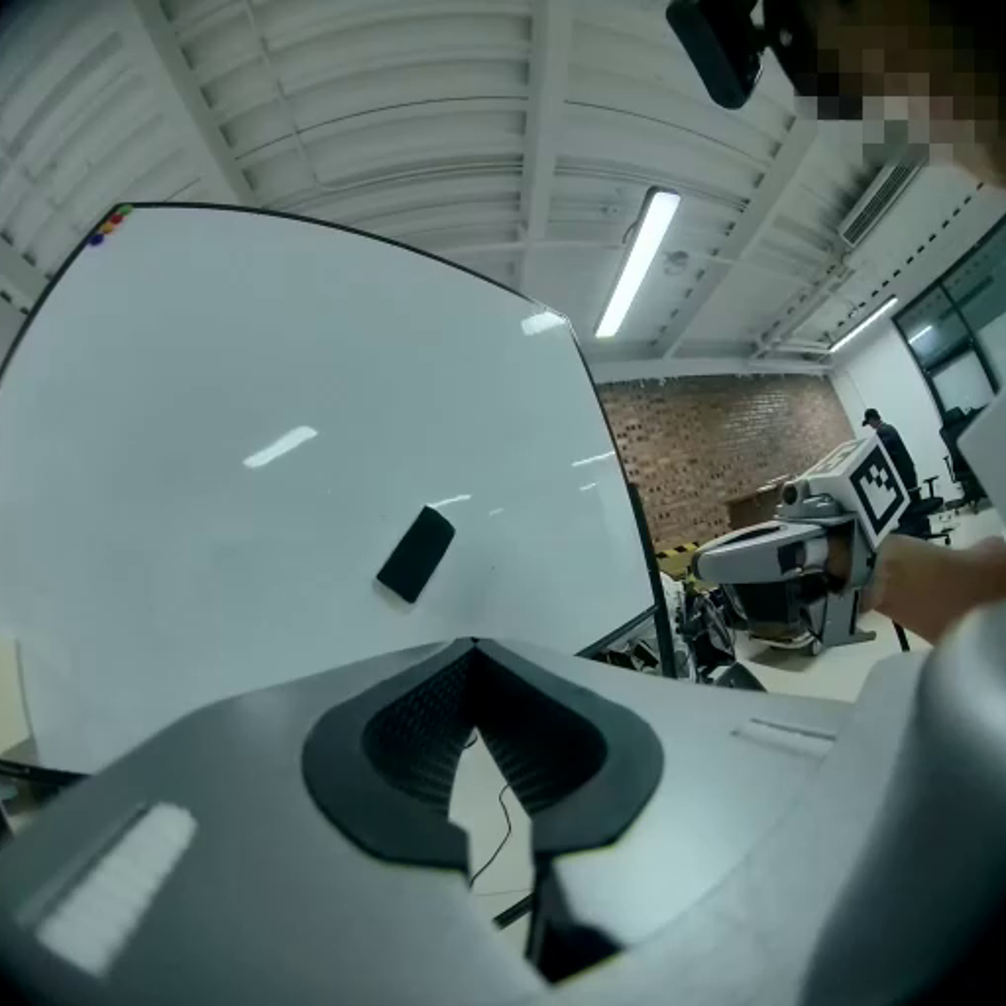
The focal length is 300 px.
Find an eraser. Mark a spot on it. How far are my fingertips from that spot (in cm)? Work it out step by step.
Where the fingertips would meet: at (497, 633), depth ≈ 11.0 cm
Eraser: at (417, 551), depth ≈ 37.0 cm
Forward = object depth - fingertip depth = 37.0 - 11.0 = 26.0 cm
Right of the fingertips ≈ -8.4 cm
Down from the fingertips ≈ 1.5 cm
Distance = sqrt(forward^2 + right^2 + down^2) = sqrt(26.0^2 + (-8.4)^2 + 1.5^2) = 27.4 cm
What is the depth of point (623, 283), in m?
1.701
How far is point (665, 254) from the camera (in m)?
1.540
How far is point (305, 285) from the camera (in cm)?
40.4
